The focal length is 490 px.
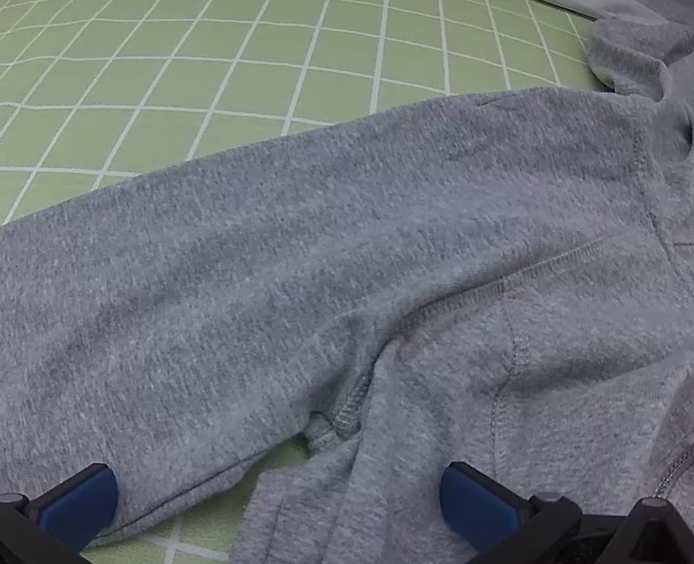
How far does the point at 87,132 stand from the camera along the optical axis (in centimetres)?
21.5

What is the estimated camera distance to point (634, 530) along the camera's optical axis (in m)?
0.07

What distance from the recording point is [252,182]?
0.20 meters

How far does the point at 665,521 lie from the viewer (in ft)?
0.24

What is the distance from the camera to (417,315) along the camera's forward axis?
0.17 meters

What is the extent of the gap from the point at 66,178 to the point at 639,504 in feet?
0.79

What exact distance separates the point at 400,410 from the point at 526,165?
0.13m

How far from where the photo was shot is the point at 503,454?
0.15 meters

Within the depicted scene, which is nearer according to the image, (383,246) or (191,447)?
(191,447)

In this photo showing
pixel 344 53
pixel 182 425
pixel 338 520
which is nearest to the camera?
pixel 338 520

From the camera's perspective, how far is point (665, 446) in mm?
151

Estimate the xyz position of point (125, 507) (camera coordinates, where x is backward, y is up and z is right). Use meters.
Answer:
(-0.130, -0.069, -0.068)

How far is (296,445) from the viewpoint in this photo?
0.15 m

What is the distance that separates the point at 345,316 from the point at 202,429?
0.06 meters

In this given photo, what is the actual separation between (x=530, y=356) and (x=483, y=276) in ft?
0.11

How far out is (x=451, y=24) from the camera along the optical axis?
301 millimetres

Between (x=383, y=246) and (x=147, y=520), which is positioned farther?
(x=383, y=246)

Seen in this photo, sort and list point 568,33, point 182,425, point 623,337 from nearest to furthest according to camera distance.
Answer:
1. point 182,425
2. point 623,337
3. point 568,33

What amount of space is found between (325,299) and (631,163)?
0.561 feet

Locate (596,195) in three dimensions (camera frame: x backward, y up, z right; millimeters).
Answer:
(-210, 44, 118)

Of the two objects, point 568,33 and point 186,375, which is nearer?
point 186,375

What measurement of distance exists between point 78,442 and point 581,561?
0.15m

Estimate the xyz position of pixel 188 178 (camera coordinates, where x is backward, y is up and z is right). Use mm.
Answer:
(-197, 45, -65)
